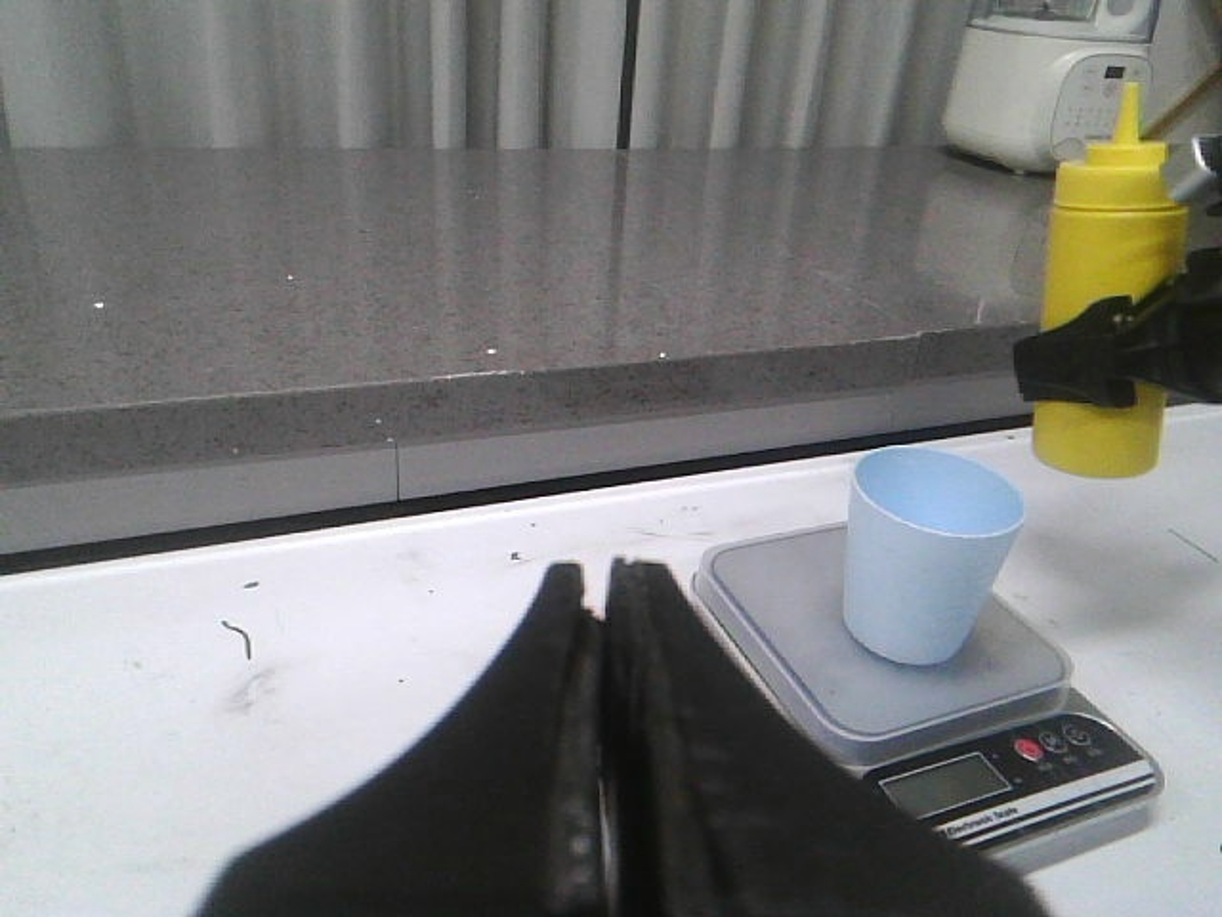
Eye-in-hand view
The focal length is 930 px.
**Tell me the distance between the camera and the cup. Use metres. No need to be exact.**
~0.45 meters

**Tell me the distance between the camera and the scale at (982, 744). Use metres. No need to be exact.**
~0.42 meters

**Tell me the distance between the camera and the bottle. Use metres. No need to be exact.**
~0.46 meters

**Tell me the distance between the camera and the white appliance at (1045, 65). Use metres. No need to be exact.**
~1.14 meters

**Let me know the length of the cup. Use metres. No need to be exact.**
~0.10 meters

